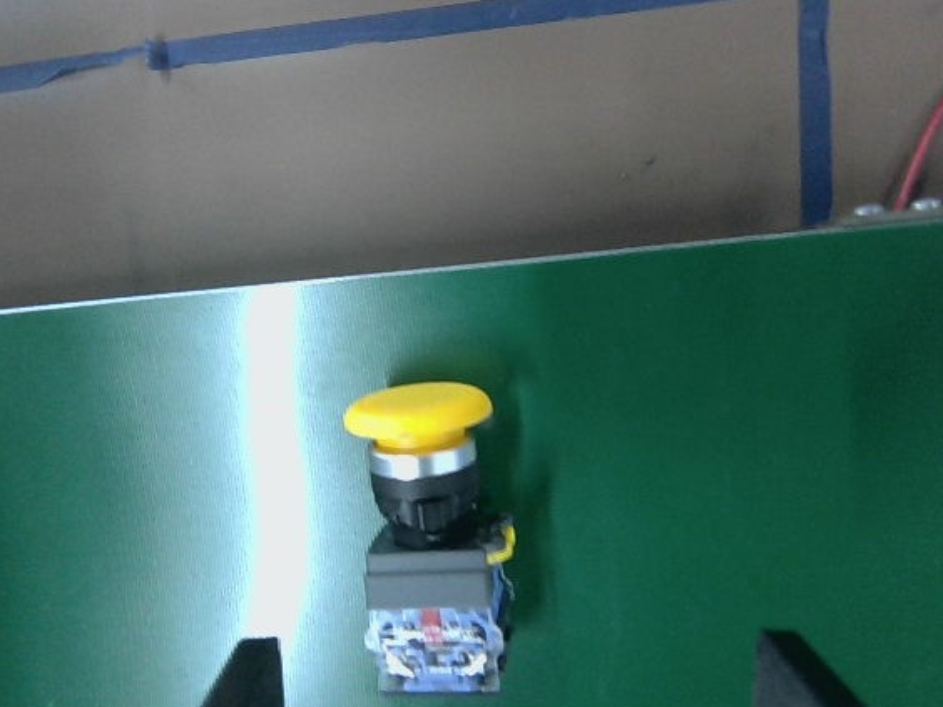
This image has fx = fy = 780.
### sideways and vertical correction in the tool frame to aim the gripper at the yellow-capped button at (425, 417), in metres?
0.020 metres left, 0.041 metres up

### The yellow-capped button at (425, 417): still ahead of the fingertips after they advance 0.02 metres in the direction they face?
yes

